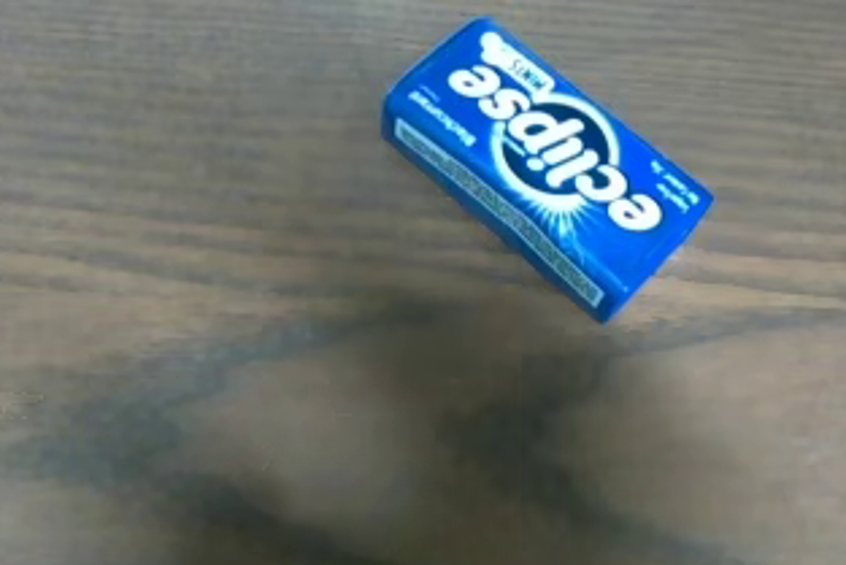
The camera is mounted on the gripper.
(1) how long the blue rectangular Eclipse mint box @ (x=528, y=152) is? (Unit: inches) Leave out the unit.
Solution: 3.0
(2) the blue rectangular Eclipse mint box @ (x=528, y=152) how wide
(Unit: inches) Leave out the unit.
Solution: 1.5
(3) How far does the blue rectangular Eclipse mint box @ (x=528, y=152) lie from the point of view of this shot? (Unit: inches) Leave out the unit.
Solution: 8.3
